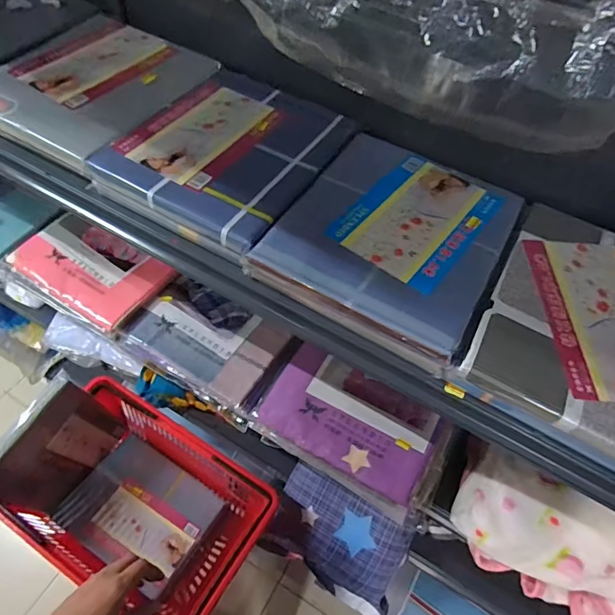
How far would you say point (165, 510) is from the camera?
92.8cm

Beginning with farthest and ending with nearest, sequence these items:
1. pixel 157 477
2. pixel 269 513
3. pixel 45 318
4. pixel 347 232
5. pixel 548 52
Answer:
pixel 45 318, pixel 157 477, pixel 269 513, pixel 347 232, pixel 548 52

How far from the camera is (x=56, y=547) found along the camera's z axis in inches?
30.55

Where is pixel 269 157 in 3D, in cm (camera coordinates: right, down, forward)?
(-5.0, -18.8, 59.1)

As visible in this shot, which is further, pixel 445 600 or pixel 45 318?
pixel 45 318

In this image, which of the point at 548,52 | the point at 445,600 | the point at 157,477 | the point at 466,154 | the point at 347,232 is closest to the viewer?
the point at 548,52

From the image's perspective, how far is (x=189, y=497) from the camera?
95.5 centimetres

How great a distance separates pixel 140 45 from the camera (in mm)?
722

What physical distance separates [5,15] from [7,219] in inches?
13.62

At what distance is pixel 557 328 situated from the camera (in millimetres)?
486

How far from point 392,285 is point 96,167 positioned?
1.243 ft

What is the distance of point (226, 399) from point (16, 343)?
1.122m

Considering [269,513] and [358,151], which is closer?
[358,151]

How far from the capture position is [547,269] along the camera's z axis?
0.529 m

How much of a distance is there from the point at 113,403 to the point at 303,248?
66.2 centimetres

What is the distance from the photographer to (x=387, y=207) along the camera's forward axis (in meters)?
0.566

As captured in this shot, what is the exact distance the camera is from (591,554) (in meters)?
0.612

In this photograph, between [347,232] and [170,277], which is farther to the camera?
[170,277]

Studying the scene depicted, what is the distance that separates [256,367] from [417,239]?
36.7cm

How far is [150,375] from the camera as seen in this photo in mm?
1077

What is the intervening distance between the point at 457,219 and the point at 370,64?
1.132 feet

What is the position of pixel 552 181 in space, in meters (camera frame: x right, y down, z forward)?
(0.305, -0.154, 0.600)

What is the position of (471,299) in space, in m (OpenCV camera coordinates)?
(0.174, -0.007, 0.495)
